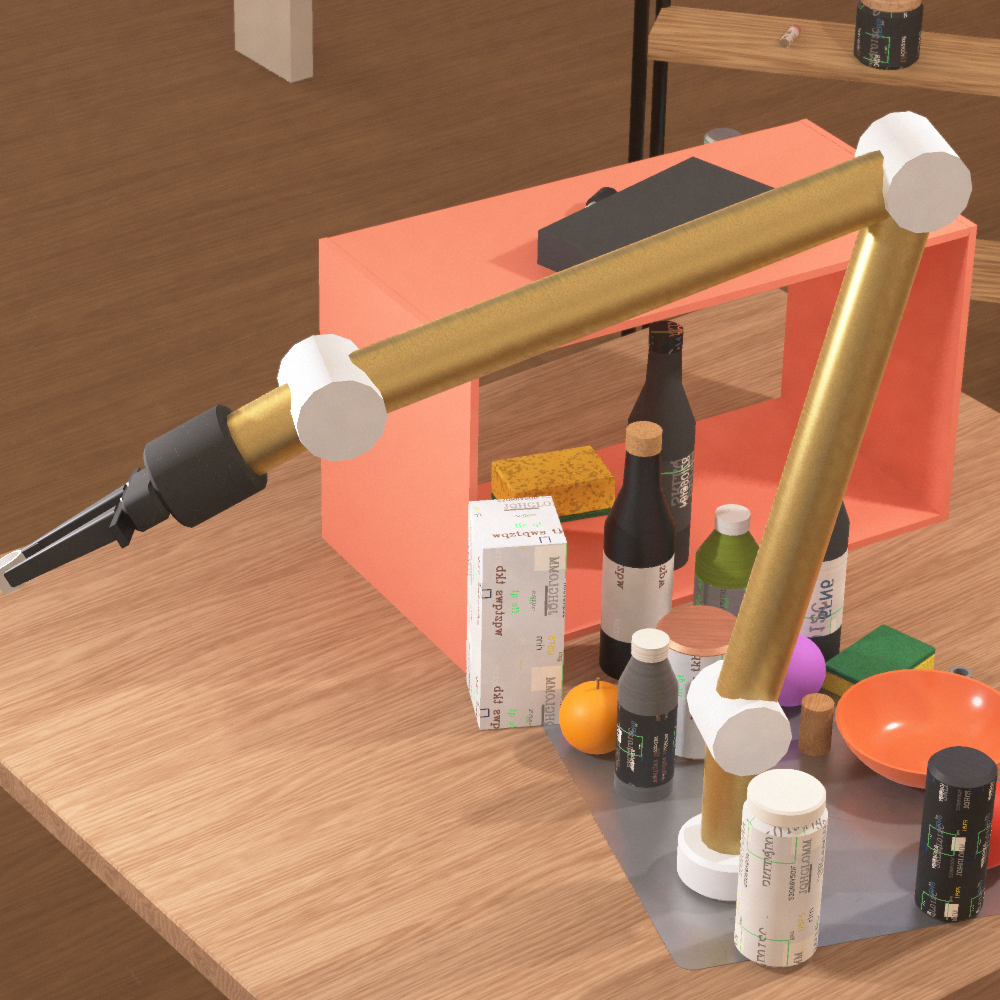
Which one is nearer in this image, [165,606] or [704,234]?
[704,234]

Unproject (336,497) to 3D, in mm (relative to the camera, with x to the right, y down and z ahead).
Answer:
(-147, -2, 3067)

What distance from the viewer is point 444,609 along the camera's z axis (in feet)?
9.626

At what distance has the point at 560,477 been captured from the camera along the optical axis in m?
3.124

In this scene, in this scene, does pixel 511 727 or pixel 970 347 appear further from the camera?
pixel 970 347

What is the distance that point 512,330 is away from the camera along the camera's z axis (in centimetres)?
234.4

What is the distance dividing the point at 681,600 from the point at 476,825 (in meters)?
0.379

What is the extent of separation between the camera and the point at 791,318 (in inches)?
129.58

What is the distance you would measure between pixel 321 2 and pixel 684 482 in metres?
3.234

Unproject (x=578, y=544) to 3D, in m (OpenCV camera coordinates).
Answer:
(0.071, 0.040, 3.099)

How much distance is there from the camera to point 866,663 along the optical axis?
9.534 ft

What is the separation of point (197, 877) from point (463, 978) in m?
0.241

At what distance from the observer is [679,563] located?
3064mm

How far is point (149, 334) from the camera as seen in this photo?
5.008 meters

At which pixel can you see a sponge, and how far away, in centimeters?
[560,479], 312.1 centimeters

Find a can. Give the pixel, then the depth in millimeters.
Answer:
(955, 833), 2594 millimeters

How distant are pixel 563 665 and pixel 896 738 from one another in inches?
11.67

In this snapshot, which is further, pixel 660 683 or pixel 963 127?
pixel 963 127

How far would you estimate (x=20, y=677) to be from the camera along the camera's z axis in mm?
2912
